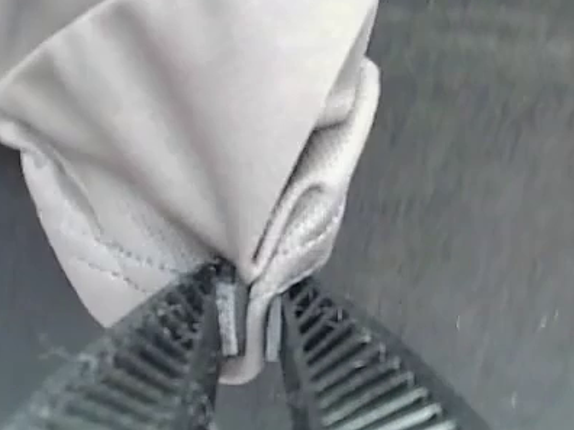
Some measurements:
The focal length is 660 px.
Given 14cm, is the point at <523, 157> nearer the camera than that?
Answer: Nope.
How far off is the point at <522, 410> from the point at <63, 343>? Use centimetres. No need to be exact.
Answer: 15cm.
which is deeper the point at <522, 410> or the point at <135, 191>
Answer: The point at <522, 410>.
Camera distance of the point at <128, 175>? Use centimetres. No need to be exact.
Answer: 14cm.
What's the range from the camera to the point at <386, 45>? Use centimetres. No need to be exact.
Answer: 18cm.
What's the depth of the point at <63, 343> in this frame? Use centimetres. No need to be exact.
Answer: 21cm.
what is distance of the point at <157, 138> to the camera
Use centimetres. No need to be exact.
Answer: 14cm.
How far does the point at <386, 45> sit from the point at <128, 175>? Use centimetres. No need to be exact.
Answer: 9cm.
